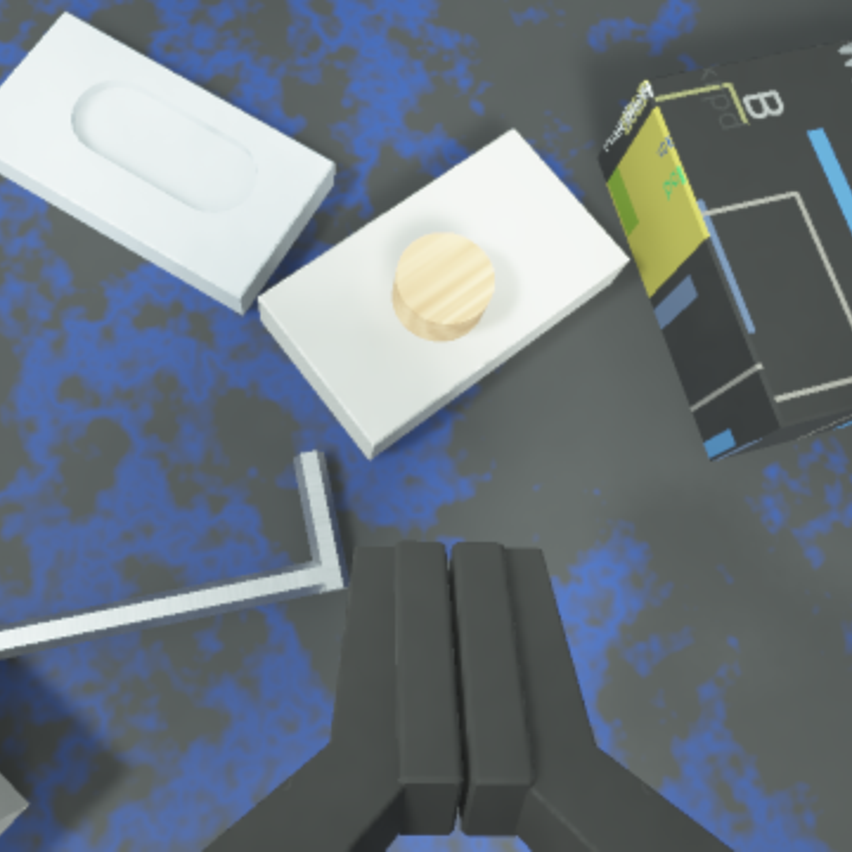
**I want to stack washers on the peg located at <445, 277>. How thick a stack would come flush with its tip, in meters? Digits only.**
0.011

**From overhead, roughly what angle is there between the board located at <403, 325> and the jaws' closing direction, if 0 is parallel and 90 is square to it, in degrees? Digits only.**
38

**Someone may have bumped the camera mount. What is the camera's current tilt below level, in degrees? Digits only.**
73

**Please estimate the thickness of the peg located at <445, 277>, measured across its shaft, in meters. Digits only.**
0.021

